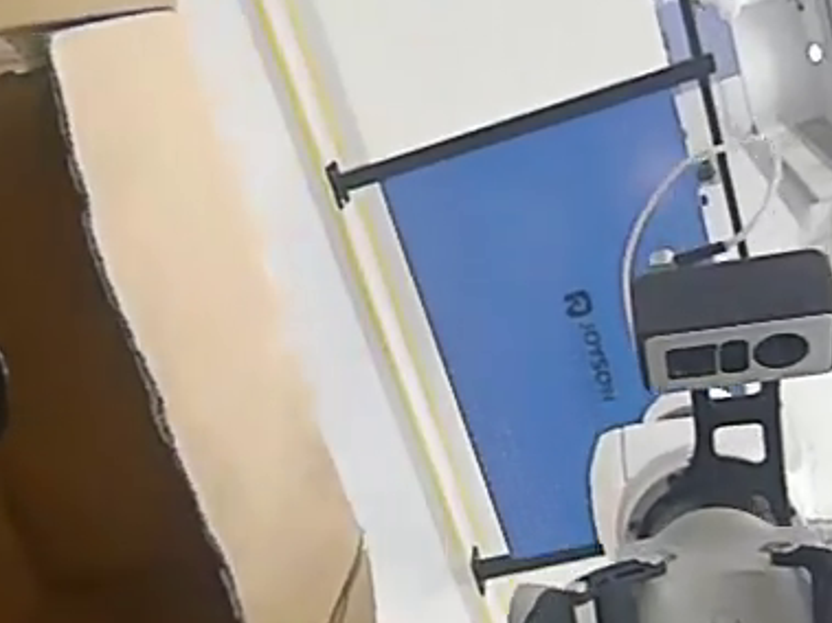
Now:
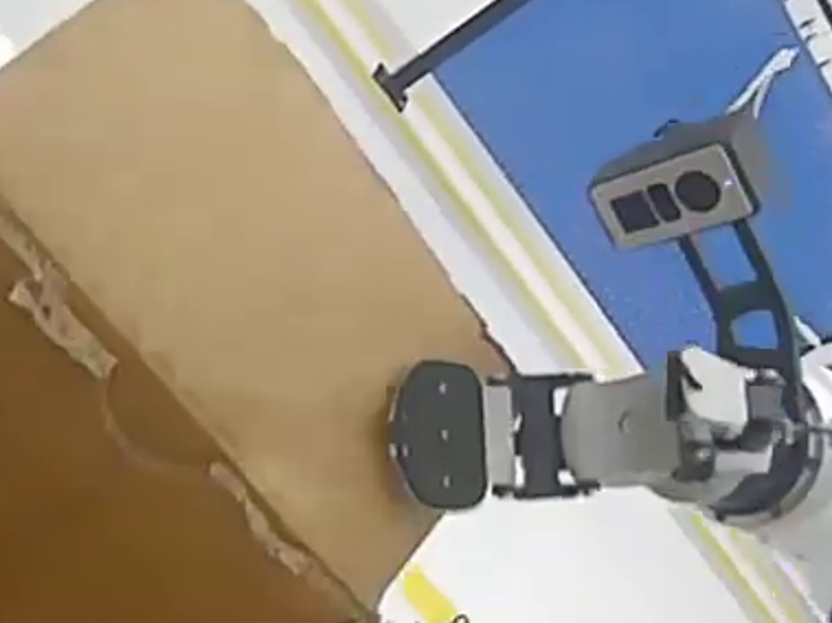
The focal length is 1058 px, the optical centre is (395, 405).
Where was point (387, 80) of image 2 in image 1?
[337, 176]
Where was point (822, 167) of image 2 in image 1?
hidden
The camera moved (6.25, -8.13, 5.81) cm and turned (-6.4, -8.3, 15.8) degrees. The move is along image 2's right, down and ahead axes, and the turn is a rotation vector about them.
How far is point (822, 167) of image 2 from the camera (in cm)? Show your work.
Match in image 1: hidden, so can't triangulate
Estimated depth ≈ 299.0 cm
